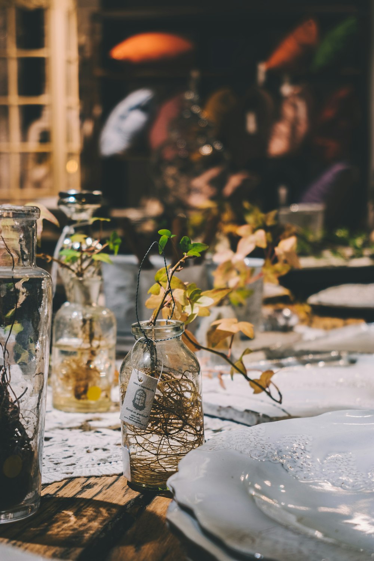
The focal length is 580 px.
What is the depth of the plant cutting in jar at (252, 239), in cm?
101.0
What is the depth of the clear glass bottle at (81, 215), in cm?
88.2
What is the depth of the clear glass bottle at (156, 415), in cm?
57.0
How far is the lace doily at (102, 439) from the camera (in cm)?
71.1
